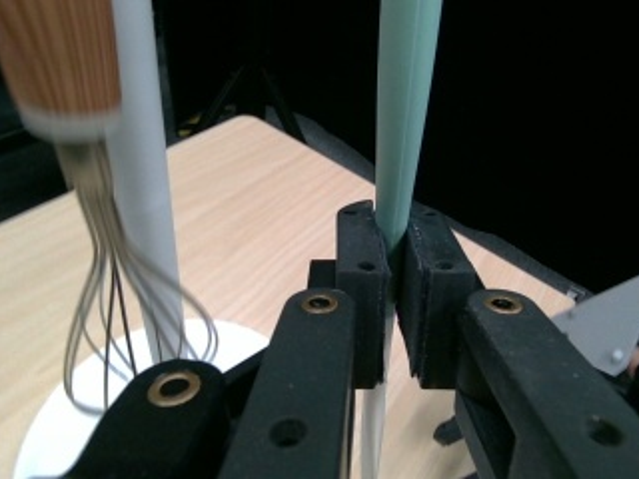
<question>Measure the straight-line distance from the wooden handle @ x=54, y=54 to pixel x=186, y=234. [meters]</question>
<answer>0.409 m</answer>
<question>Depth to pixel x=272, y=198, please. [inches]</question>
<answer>21.6 in</answer>
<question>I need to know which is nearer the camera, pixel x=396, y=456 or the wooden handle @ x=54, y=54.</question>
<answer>The wooden handle @ x=54, y=54</answer>
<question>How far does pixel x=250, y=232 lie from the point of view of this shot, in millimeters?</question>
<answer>502 mm</answer>
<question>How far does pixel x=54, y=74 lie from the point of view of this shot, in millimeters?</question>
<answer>91 mm</answer>
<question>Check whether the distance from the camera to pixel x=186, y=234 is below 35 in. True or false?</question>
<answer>True</answer>
